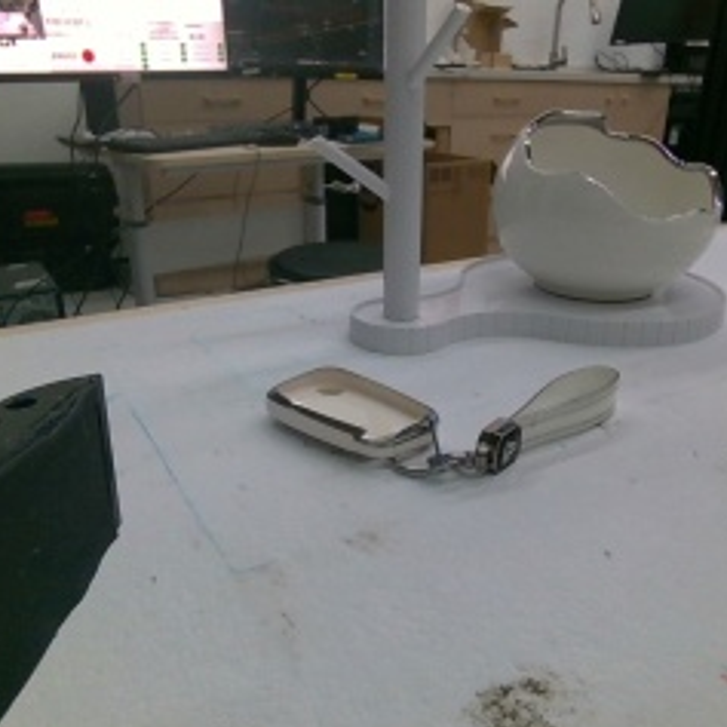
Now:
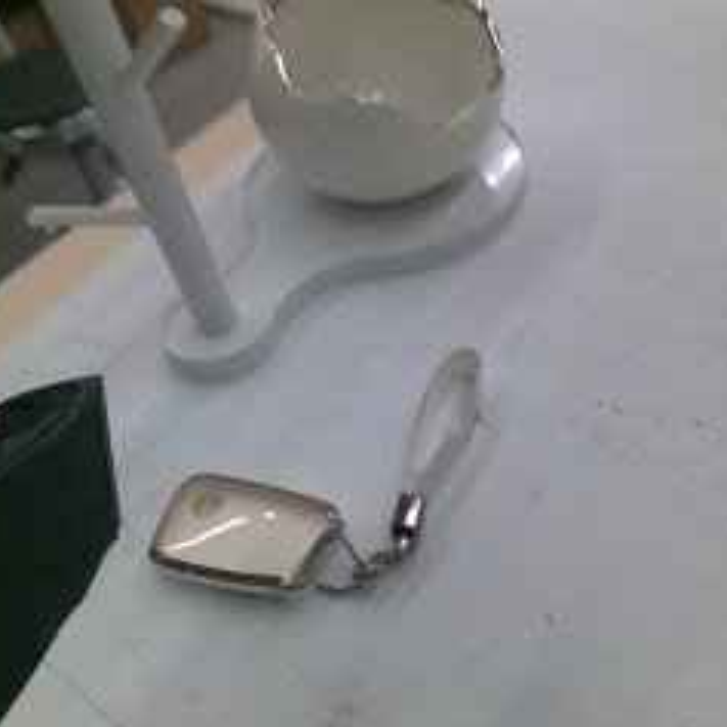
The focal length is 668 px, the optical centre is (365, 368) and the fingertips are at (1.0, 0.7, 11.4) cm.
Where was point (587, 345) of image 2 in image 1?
out of view
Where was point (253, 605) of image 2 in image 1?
[329, 458]
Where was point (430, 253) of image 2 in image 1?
[605, 328]
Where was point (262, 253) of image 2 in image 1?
[459, 296]
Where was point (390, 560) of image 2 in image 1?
[466, 463]
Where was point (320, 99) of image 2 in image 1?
[553, 172]
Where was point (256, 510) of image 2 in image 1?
[368, 397]
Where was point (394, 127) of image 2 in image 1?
[607, 208]
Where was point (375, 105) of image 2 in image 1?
[599, 188]
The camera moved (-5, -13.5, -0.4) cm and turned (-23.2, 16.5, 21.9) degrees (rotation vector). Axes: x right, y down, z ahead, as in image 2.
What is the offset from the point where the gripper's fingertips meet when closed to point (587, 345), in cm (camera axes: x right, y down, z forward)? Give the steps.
Same point in image 1: out of view, so can't triangulate
Estimated depth ~ 30.4 cm
Right of the camera = (x - centre x) * depth / focal length = (587 - 365) * 30.4 / 668 = 10.1 cm
Down from the camera = (y - centre y) * depth / focal length = (345 - 368) * 30.4 / 668 = -1.0 cm
From the fingertips = (right, down, depth) - fingertips = (10.1, -1.0, 30.4) - (1.0, 0.7, 11.4) = (9.1, -1.7, 19.0) cm
Would the fingertips close on that exact spot? no
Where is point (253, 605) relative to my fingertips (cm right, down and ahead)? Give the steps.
Same point in image 1: (329, 458)
Lens distortion: small
Corrected for the turn = (329, 458) rotated by (23.2, -16.5, -21.9) degrees = (112, 232)
Shift in y = 232 - 605 = -373 px
Pixels from centre = 232 - 368 = -136 px
Depth = (focal length * move down - pixels from centre * move ahead) / shift = (668 * (-13.5) - (-136) * (-0.4)) / (-373) = (-9018 - 54.4) / (-373) = -9072.4 / (-373) = 24.3 cm
Right of the camera = (x - centre x) * depth / focal length = (253 - 365) * 24.3 / 668 = -4.1 cm
Down from the camera = (y - centre y) * depth / focal length = (605 - 368) * 24.3 / 668 = 8.6 cm
From the fingertips = (right, down, depth) - fingertips = (-4.1, 8.6, 24.3) - (1.0, 0.7, 11.4) = (-5.1, 7.9, 12.9) cm
Would the fingertips close on that exact spot? no
